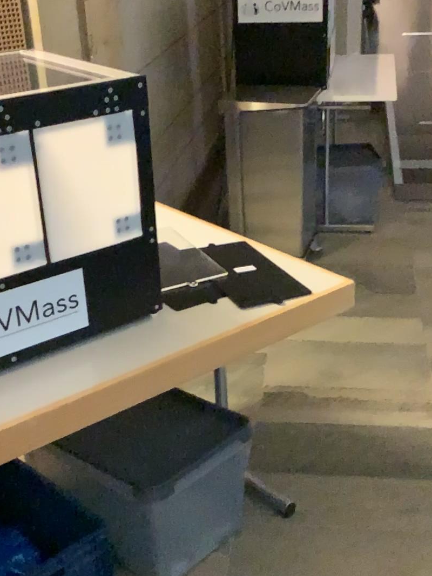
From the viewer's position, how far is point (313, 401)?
2932mm

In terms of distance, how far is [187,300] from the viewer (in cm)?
194

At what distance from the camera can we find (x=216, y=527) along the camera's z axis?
2.28m

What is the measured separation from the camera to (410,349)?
127 inches

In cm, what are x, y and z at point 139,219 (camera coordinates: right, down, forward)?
(-16, -14, 182)

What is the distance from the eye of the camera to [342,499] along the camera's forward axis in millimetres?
2458

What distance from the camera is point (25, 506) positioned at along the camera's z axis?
220 centimetres

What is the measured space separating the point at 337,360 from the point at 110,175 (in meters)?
1.67

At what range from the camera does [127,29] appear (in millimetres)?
4170

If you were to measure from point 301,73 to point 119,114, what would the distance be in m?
2.83

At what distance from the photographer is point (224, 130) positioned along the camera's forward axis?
3861 mm

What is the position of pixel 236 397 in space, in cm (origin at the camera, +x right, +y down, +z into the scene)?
(7, 38, 297)

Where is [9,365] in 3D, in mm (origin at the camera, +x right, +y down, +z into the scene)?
(-409, 154, 1731)

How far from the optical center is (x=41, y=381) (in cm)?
167

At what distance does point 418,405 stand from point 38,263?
163 centimetres
